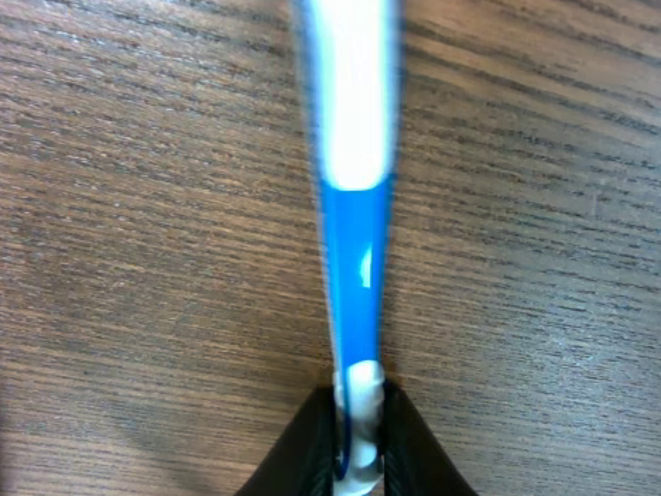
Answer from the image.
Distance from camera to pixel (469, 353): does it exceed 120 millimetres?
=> no
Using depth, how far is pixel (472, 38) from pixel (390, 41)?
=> 11 millimetres
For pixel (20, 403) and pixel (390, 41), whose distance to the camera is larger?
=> pixel (20, 403)
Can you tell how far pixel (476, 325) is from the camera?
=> 84 millimetres
